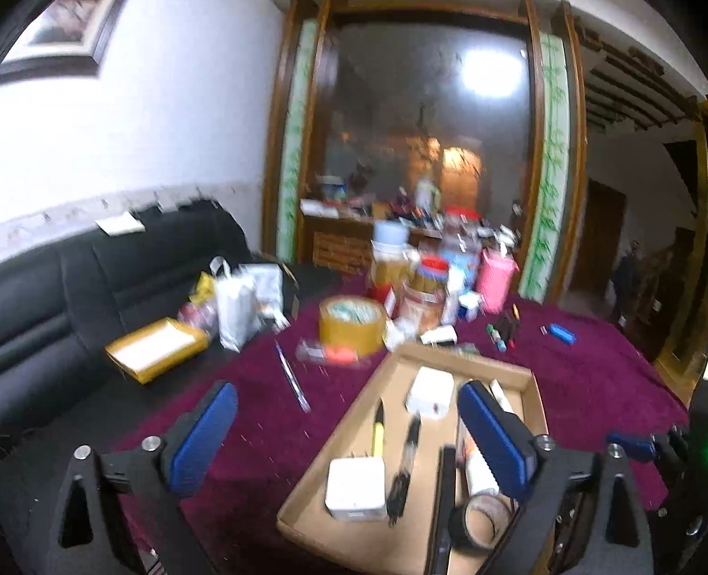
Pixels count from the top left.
Which is closer to the camera if you compare the spot at pixel (498, 258) and the spot at pixel (476, 99)? -> spot at pixel (498, 258)
Find the distance between the spot at pixel (476, 99) and the spot at pixel (218, 423). Use inches. -> 65.6
Camera distance of the spot at pixel (218, 423) in inches? -> 3.3
Does the spot at pixel (257, 80) lie beyond 40 inches of the camera? Answer yes or no. -> Yes.
How far back from the lens is the spot at pixel (378, 214) in inches? -> 60.4
Is the spot at pixel (555, 199) less than 30 inches from the camera? Answer yes or no. -> No.
